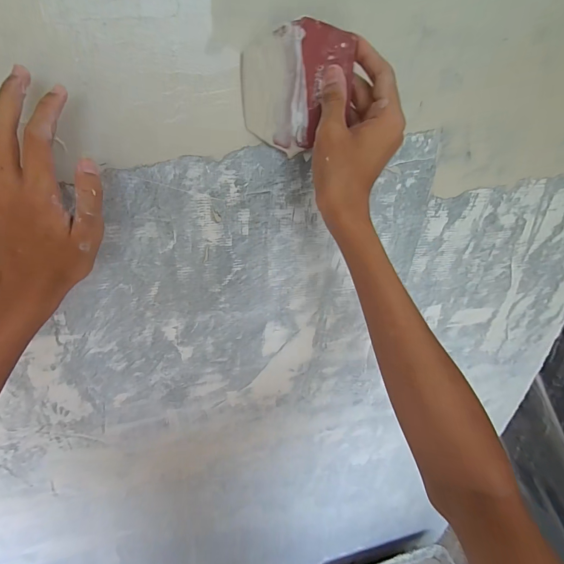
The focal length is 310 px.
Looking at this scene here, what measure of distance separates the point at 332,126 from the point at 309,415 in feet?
1.462

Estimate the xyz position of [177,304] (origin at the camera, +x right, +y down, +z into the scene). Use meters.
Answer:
(-0.124, 0.025, 0.360)

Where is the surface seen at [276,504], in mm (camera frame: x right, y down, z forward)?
(-17, 420, 643)

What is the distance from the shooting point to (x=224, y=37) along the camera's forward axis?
243mm

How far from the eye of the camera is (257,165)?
30.8cm

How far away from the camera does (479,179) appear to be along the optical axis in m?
0.398

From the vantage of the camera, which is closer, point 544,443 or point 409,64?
point 409,64

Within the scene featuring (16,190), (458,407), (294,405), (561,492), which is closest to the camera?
(16,190)

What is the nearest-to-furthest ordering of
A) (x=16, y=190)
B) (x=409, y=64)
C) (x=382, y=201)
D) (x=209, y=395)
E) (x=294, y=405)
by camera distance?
(x=16, y=190), (x=409, y=64), (x=382, y=201), (x=209, y=395), (x=294, y=405)

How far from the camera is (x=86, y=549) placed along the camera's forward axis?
556 mm

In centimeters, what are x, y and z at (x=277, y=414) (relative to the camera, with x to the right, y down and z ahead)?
(-1.1, 20.0, 50.7)

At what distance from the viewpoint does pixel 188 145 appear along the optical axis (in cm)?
27.9

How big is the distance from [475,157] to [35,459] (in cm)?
67.2

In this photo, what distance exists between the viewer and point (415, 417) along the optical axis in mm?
277

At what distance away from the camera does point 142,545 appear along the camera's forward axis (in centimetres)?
59.4

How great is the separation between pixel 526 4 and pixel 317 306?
1.238ft

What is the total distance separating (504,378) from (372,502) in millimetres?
386

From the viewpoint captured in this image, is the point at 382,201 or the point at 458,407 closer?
the point at 458,407

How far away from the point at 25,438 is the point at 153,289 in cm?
26.6

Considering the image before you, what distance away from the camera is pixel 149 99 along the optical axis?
0.250m

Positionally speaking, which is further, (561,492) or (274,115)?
(561,492)

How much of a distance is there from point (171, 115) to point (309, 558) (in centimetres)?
99.8

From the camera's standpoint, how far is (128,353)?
1.220 ft
